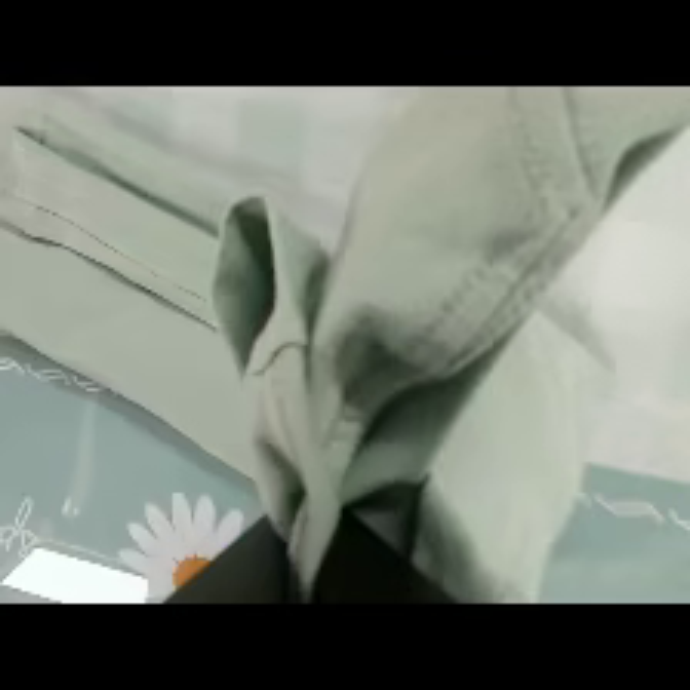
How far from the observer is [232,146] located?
1.287 feet

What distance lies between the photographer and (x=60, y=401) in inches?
17.95

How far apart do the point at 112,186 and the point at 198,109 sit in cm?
6.7

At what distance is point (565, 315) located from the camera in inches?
13.85

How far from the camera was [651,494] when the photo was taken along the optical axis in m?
0.35

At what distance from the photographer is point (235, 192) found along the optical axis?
39.5cm

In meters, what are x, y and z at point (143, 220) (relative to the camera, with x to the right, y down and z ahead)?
(-0.090, -0.095, 0.408)

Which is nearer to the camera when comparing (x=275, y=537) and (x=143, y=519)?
(x=275, y=537)

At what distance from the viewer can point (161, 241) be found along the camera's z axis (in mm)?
404

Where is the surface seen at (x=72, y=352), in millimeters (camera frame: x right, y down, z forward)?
(-139, -20, 433)

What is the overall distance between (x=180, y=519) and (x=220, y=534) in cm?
2.8

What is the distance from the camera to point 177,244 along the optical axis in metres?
0.40

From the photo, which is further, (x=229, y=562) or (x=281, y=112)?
(x=281, y=112)

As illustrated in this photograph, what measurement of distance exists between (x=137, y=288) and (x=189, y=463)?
0.11 m

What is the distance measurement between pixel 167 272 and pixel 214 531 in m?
0.16

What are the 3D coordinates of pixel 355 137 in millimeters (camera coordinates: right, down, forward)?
(30, -130, 371)

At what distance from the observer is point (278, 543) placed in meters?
0.16

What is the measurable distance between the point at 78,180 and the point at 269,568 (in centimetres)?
33.6

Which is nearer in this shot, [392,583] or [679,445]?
[392,583]

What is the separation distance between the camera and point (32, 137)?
0.42 meters

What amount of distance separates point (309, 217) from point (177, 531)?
0.21 m
